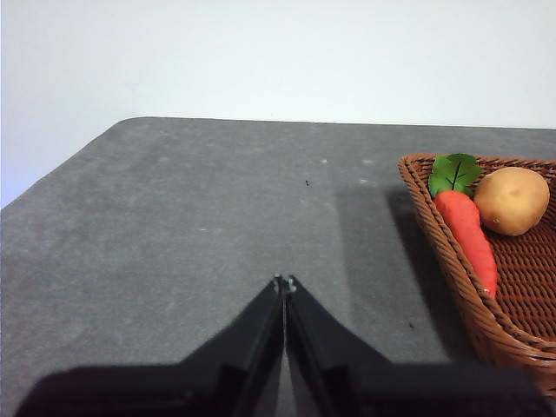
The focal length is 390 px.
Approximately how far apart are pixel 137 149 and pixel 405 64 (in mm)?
479

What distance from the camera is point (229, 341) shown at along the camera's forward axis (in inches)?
3.44

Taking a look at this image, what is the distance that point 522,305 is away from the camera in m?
0.30

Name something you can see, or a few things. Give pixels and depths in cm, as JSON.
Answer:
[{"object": "wicker basket", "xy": [484, 299], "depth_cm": 23.5}]

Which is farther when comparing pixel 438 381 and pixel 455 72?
pixel 455 72

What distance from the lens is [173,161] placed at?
0.57 meters

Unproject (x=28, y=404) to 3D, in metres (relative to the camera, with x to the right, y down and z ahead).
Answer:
(-0.034, 0.026, 0.052)

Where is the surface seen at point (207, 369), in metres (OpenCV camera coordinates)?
(-0.011, 0.023, 0.057)

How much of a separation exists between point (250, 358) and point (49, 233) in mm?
386

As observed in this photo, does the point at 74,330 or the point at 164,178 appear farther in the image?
the point at 164,178

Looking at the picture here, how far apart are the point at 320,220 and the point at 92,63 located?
0.53 meters

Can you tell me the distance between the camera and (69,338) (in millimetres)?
279

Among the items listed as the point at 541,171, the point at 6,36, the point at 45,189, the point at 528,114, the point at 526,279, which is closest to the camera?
the point at 526,279

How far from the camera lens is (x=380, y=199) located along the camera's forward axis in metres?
0.48

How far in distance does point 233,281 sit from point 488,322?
0.20 m

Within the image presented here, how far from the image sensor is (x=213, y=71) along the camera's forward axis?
27.72 inches

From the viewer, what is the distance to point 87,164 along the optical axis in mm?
543

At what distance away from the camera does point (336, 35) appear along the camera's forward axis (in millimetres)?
678
